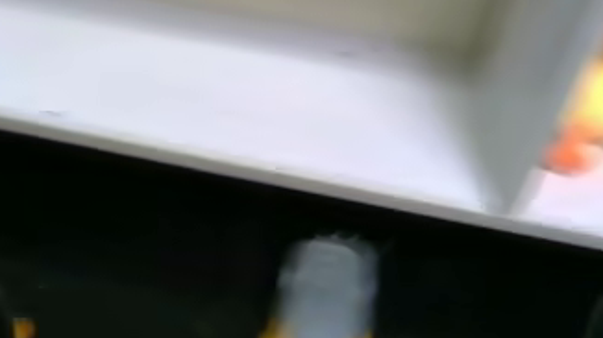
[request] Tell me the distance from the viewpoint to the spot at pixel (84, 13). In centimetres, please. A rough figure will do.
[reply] I'd say 51 centimetres.
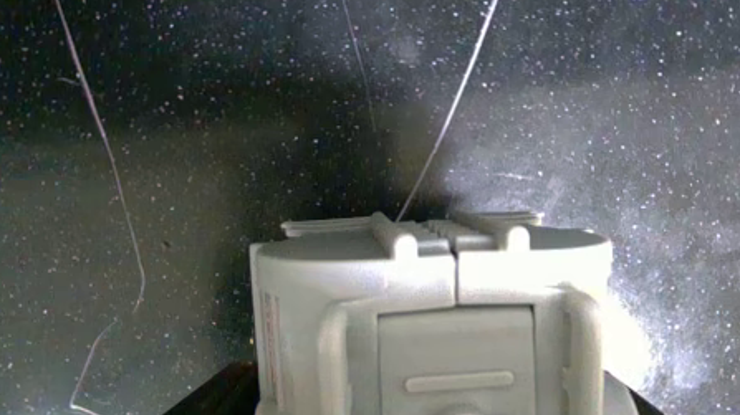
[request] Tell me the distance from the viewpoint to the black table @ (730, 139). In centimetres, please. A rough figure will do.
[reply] I'd say 13 centimetres.
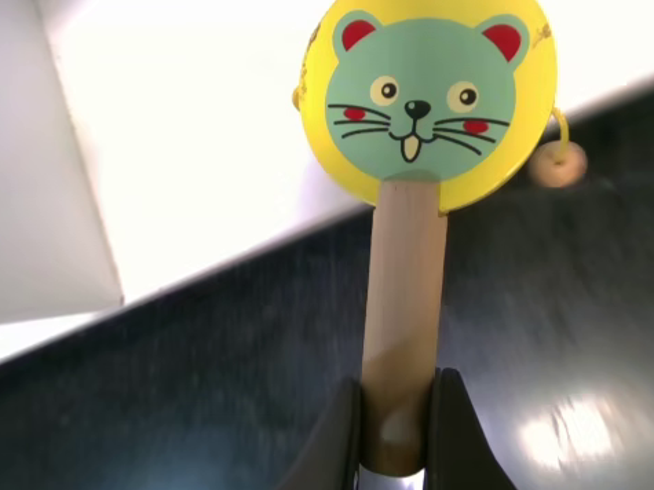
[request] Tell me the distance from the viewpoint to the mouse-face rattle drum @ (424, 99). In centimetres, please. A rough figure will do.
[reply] I'd say 9 centimetres.
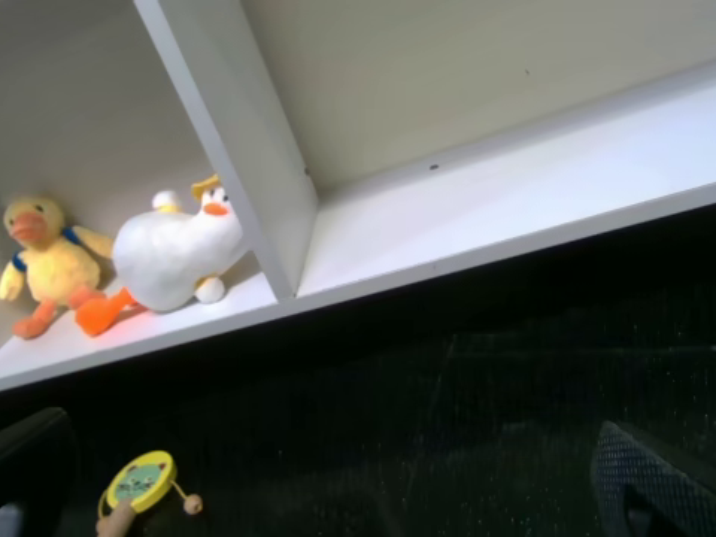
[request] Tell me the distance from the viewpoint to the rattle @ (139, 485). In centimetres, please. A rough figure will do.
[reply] I'd say 32 centimetres.
